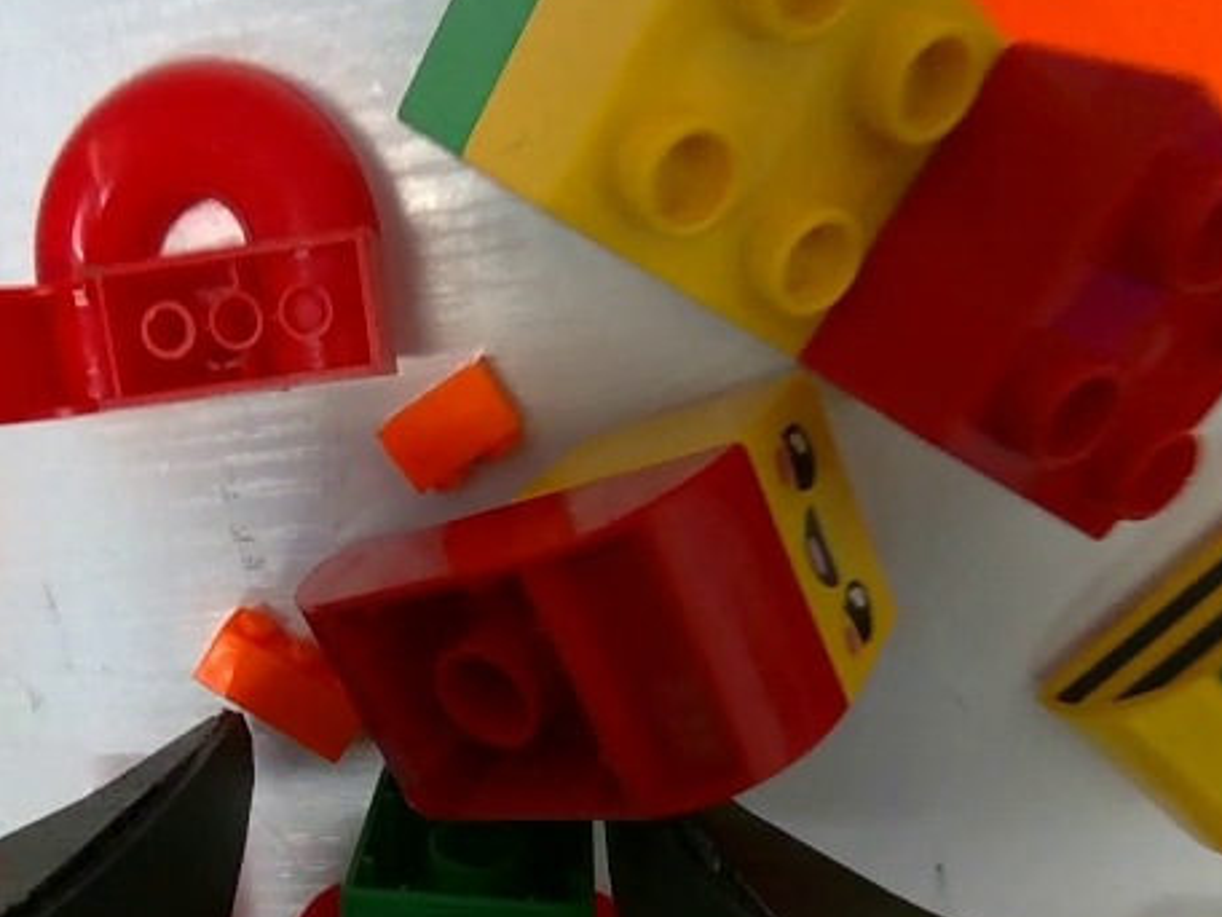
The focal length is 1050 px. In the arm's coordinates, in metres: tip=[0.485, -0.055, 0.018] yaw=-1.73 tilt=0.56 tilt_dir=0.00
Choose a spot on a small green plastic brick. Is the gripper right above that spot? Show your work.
Small green plastic brick: at (464, 912)
Going straight down, the gripper lands at: (423, 737)
Error right in the picture ≈ 0.009 m
Error up in the picture ≈ -0.012 m
Picture right, in the arm's axes = (cos(yaw), sin(yaw)) = (cos(-1.73), sin(-1.73)) = (-0.159, -0.987)
Picture up, in the arm's axes = (-sin(yaw), cos(yaw)) = (0.987, -0.159)
Move = error right * picture right + error up * picture up = 0.009 * (-0.159, -0.987) + (-0.012) * (0.987, -0.159) = (-0.013, -0.007) m
Goal = tip + move = (0.485, -0.055) + (-0.013, -0.007) = (0.472, -0.062) m
Distance to move = sqrt((-0.013)^2 + (-0.007)^2) = 0.015 m
Lined up (within 0.02 m)? 0.015 < 0.02, so yes
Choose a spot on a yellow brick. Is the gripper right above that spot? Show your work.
Yellow brick: at (727, 121)
Going straight down, the gripper lands at: (423, 737)
Error right in the picture ≈ 0.031 m
Error up in the picture ≈ 0.075 m
Picture right, in the arm's axes = (cos(yaw), sin(yaw)) = (cos(-1.73), sin(-1.73)) = (-0.159, -0.987)
Picture up, in the arm's axes = (-sin(yaw), cos(yaw)) = (0.987, -0.159)
Move = error right * picture right + error up * picture up = 0.031 * (-0.159, -0.987) + 0.075 * (0.987, -0.159) = (0.069, -0.043) m
Goal = tip + move = (0.485, -0.055) + (0.069, -0.043) = (0.554, -0.098) m
Distance to move = sqrt(0.069^2 + (-0.043)^2) = 0.081 m
Lined up (within 0.02 m)? 0.081 >= 0.02, so no
